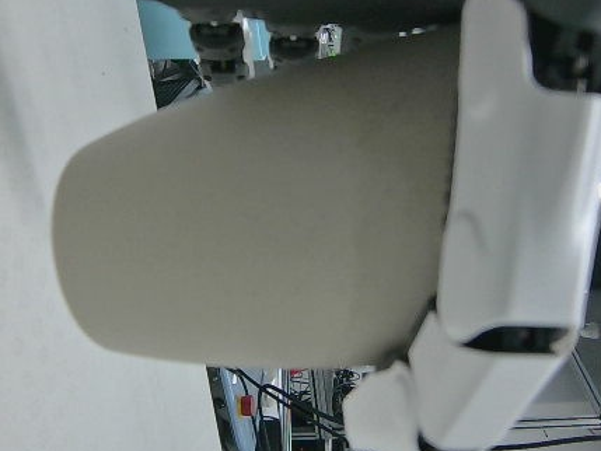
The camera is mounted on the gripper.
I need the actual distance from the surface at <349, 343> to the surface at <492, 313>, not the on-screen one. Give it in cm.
Around 3.2 centimetres.
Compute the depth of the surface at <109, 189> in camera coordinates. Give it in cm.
Roughly 12.6 centimetres from the viewpoint.
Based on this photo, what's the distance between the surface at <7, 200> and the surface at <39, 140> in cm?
~4.4 centimetres
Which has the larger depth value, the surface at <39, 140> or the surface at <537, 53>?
The surface at <39, 140> is the more distant one.
